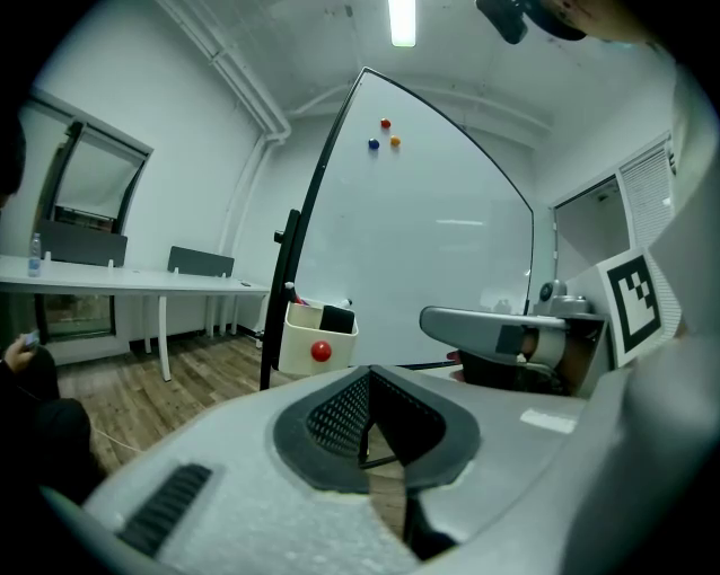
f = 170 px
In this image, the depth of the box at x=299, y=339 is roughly 24 cm.
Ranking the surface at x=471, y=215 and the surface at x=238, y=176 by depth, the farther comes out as the surface at x=238, y=176.
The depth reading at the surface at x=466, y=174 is 47 cm.
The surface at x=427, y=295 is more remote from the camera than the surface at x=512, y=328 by 36 cm.
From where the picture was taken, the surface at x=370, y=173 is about 35 cm away.
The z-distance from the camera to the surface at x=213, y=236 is 161 cm.
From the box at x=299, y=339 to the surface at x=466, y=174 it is 70 cm.
